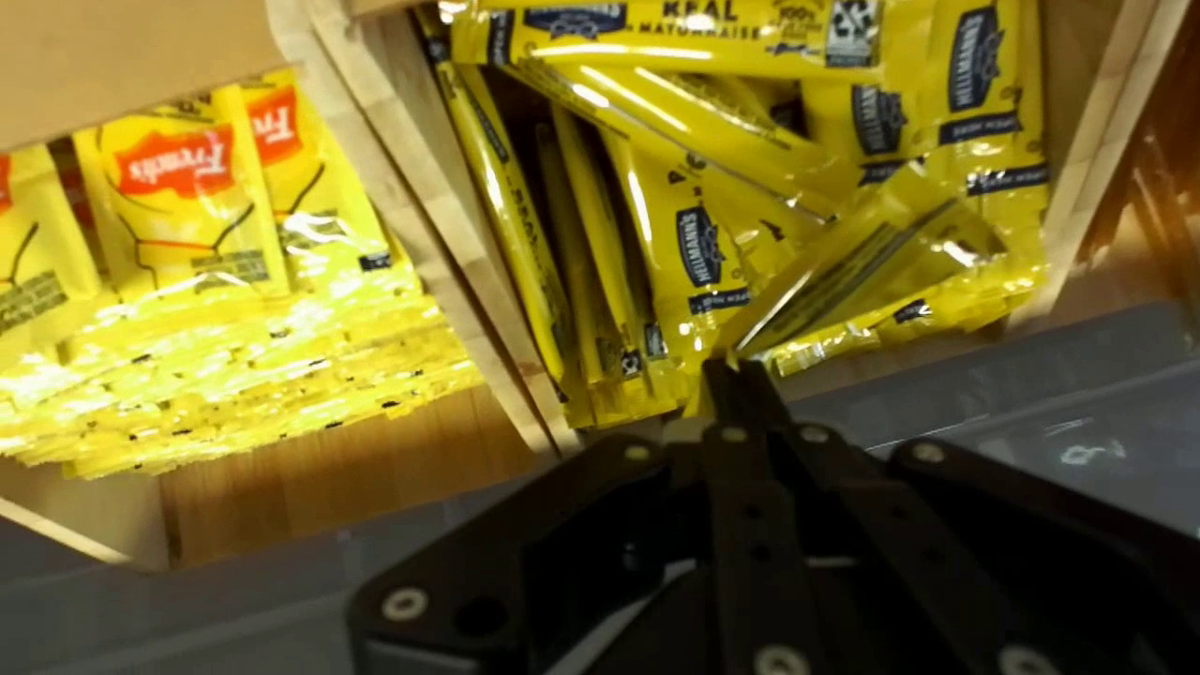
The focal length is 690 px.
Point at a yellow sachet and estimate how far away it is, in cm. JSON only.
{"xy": [169, 160], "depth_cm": 14.1}
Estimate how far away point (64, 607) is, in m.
0.277
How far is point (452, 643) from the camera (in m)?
0.086
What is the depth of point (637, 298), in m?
0.208
